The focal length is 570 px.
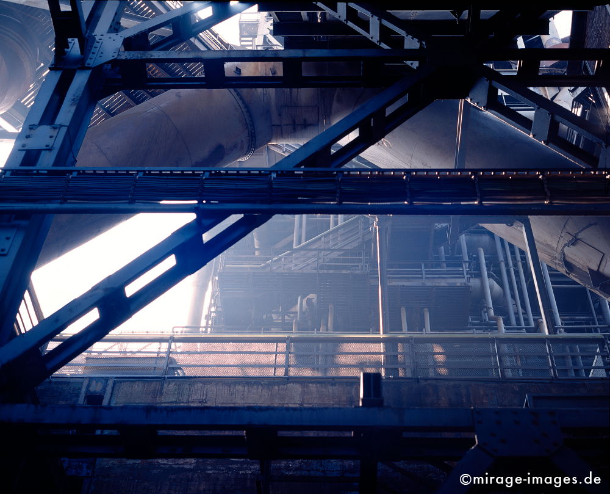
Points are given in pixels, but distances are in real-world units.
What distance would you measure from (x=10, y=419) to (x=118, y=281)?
3.34ft

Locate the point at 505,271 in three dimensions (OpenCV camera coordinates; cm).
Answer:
(864, 105, 2430)

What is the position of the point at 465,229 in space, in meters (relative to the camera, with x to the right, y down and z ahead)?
(4.38, -0.48, 15.41)

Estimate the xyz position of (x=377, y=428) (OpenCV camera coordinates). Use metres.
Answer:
(0.41, 1.03, 3.22)

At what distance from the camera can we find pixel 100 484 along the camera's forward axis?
300 inches

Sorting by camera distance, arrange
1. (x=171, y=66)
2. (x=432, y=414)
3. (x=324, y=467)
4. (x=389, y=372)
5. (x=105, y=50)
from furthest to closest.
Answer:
(x=389, y=372) → (x=171, y=66) → (x=324, y=467) → (x=105, y=50) → (x=432, y=414)

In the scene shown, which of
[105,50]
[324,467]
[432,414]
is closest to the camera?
[432,414]

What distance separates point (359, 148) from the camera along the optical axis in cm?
509

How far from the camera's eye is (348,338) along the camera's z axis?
33.9ft

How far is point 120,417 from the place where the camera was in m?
3.27

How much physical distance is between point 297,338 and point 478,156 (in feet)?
16.1

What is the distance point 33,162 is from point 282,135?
472 cm

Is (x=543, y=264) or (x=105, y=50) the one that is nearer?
(x=105, y=50)

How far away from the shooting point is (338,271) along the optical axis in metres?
23.5

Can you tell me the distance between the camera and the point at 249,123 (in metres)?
8.00

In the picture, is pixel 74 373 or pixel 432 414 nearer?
pixel 432 414

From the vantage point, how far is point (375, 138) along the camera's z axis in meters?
5.07

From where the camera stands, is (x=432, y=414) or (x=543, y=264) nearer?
(x=432, y=414)

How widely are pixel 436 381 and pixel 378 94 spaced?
5.58 meters

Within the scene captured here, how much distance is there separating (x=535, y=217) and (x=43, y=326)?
6.34 metres

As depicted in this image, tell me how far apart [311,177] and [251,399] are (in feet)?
18.4

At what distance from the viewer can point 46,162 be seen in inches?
176

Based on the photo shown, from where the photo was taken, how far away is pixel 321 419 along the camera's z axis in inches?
126
